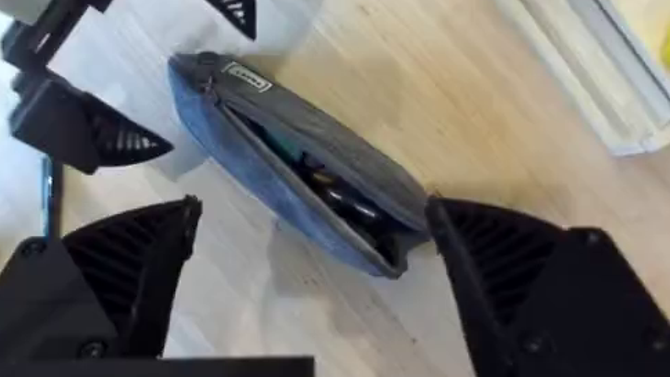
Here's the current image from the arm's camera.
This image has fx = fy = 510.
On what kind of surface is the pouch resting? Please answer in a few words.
A light wooden surface
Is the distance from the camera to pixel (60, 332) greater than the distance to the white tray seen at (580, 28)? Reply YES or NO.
NO.
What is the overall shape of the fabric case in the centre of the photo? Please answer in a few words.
Long and narrow, with tapered ends
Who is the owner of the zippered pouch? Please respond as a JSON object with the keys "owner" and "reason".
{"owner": null, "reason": "The owner of the pouch cannot be determined from the photo."}
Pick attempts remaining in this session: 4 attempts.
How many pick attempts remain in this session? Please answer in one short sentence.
There are 4 pick attempts remaining in this session.
